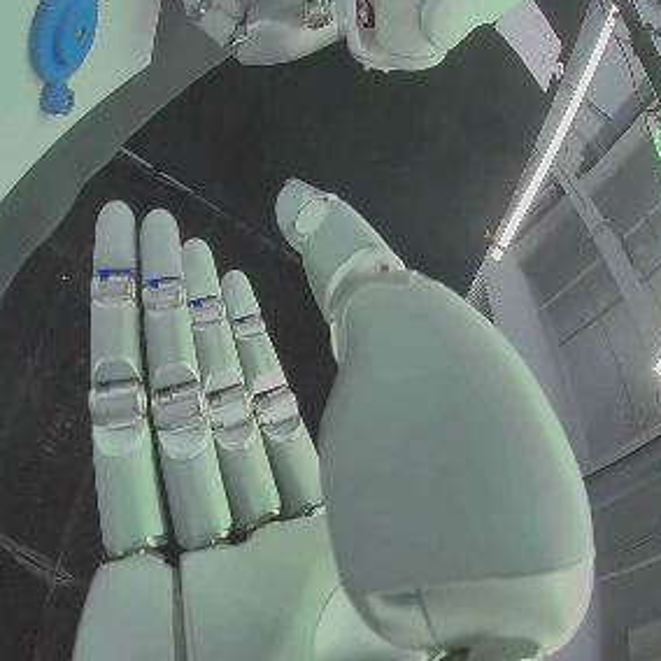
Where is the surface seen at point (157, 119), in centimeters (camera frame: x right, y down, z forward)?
(-51.2, -49.1, 76.6)

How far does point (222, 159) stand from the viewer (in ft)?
2.816

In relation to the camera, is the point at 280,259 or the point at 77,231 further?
the point at 280,259

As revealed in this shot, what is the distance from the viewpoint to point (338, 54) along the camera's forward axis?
801 millimetres

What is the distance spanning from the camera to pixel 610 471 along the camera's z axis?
130.0 cm

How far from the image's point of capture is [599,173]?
7.025ft

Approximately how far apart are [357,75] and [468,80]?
15.38 inches

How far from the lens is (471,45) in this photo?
2.701 feet

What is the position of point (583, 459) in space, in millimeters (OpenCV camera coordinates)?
(1869, 780, 1807)

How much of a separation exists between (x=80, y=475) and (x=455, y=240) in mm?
1235

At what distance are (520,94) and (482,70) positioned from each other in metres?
0.174

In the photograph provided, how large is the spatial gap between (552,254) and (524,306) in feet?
2.046

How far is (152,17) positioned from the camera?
232mm

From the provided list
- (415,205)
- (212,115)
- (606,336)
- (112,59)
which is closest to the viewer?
(112,59)

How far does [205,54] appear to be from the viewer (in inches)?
17.23

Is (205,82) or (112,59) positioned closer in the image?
(112,59)

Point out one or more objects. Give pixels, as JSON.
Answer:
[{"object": "gear", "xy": [66, 19]}]

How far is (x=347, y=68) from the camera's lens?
2.688ft
